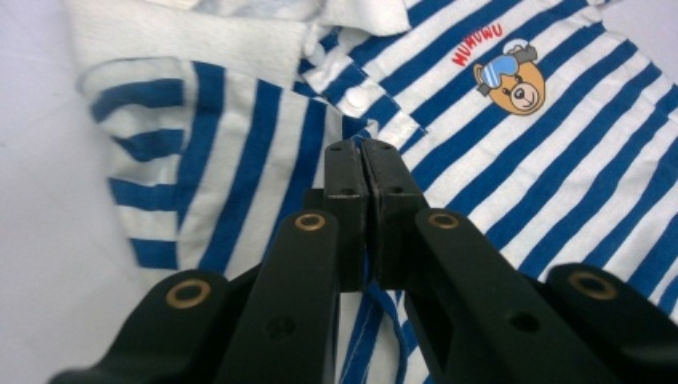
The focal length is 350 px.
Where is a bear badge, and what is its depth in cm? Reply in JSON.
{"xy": [512, 85], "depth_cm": 15.8}
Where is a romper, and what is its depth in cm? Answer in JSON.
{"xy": [518, 184], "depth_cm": 14.5}
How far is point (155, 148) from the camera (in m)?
0.11
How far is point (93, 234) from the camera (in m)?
0.11
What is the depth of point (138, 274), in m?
0.11
